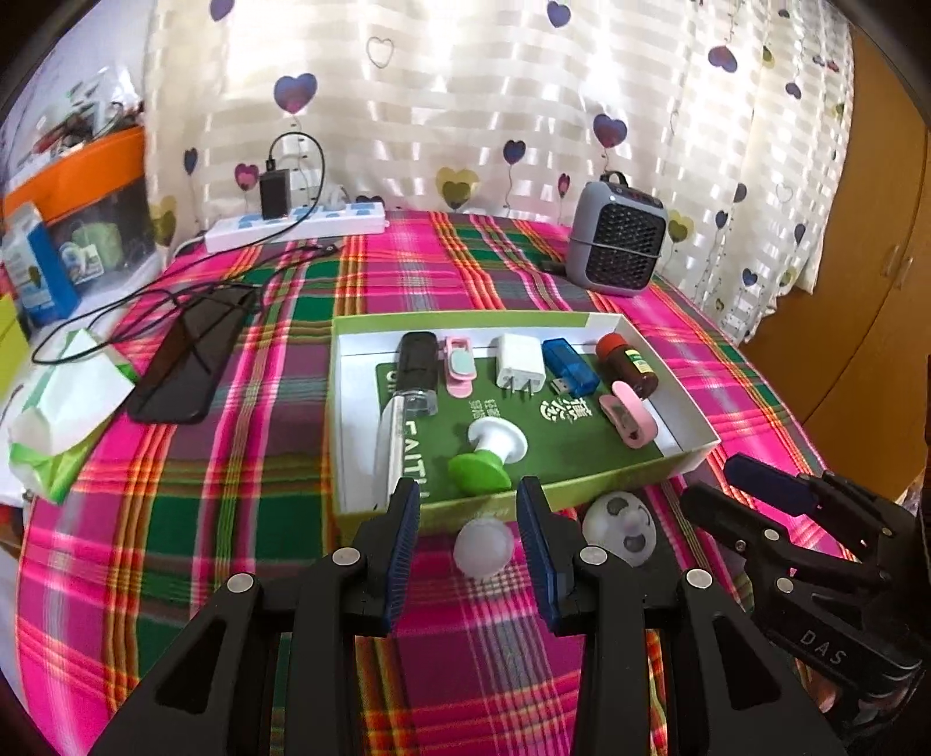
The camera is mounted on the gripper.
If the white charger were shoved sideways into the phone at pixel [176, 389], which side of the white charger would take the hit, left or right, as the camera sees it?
left
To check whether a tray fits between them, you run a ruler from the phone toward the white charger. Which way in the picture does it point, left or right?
right
